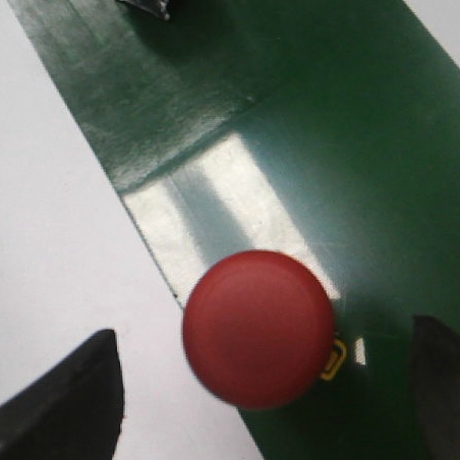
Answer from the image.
The range from the camera to the red button at (257, 324) is 9.1 centimeters.
Centering the claw on the red button at (257, 324) means moving it 0.3 centimeters to the left and 2.2 centimeters up.
